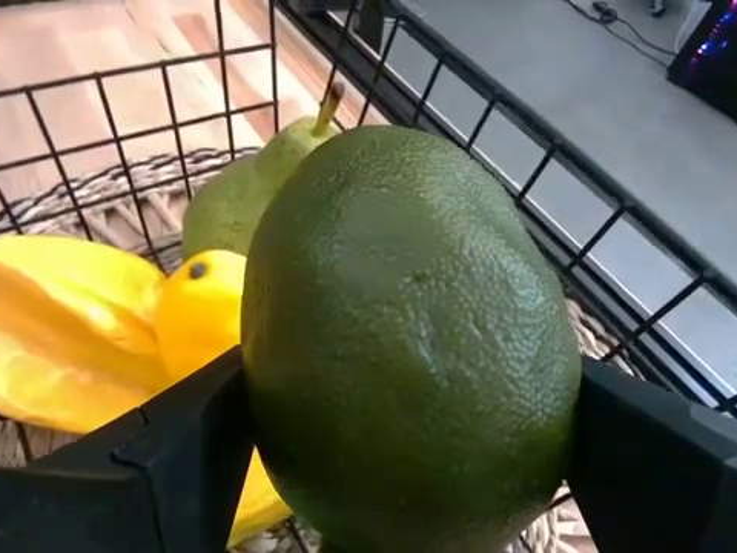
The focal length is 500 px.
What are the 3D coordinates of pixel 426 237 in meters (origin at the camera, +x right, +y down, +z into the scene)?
(0.009, -0.006, 0.076)

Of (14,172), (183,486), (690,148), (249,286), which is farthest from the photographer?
(690,148)

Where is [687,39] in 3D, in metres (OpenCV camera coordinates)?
(1.433, -1.070, 2.252)

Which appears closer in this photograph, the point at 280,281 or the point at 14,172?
the point at 280,281

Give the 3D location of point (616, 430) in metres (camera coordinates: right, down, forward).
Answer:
(0.038, 0.024, 0.078)

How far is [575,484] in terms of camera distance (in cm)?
9.0

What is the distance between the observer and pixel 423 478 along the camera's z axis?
0.072 m

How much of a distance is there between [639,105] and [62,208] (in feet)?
7.320

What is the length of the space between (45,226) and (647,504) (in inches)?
11.18

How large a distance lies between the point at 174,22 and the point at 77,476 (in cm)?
43.2

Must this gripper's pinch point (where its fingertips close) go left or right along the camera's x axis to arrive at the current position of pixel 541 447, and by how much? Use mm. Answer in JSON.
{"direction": "right", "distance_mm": 18}

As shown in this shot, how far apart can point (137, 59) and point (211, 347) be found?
0.967 ft

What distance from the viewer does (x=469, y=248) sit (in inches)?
3.00

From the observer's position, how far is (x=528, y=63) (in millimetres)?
2057

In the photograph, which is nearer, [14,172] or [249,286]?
[249,286]

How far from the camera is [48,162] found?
0.931ft

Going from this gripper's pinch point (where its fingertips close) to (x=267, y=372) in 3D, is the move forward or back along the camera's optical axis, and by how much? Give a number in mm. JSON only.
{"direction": "back", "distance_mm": 30}

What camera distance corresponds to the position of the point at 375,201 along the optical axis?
0.258 ft

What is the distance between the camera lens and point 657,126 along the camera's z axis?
1917 mm

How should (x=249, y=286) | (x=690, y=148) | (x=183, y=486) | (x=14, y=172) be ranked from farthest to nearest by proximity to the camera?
(x=690, y=148), (x=14, y=172), (x=249, y=286), (x=183, y=486)

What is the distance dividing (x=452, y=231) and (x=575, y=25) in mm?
2723

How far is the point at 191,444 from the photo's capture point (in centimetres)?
6.8

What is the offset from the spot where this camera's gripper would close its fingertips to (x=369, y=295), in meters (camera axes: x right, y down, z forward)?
(-0.008, -0.016, -0.036)

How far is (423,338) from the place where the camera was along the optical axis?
72mm

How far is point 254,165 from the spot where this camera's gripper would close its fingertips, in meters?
0.114

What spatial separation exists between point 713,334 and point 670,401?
1544 millimetres
